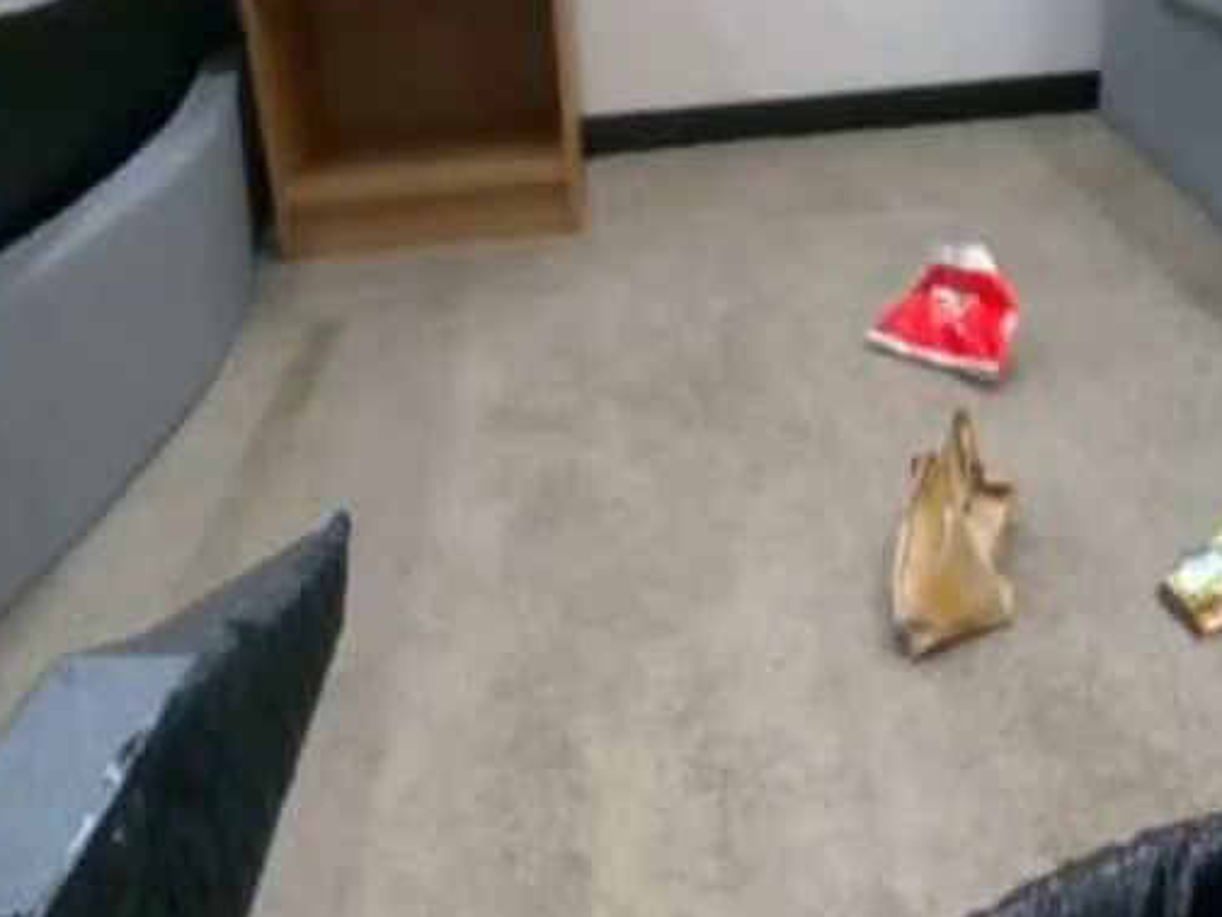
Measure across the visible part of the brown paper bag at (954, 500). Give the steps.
Real size: about 16.5 cm
Edge pixels: (951, 644), (956, 414)
Size in the image = sqrt((956 - 951)^2 + (644 - 414)^2) = 230 px
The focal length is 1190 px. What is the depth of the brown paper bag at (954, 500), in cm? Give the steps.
Distance from the camera = focal length * real size / size in the image = 1190 * 16.5 / 230 = 85.4 cm
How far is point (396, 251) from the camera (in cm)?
157.1
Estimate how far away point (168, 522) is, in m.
1.039
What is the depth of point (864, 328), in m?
1.272
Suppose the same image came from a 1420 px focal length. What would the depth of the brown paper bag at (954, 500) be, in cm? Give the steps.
Distance from the camera = focal length * real size / size in the image = 1420 * 16.5 / 230 = 101.9 cm
